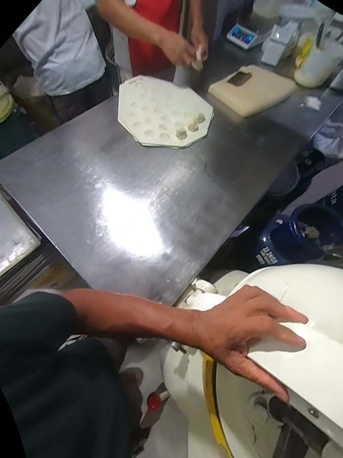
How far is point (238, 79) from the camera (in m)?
0.90
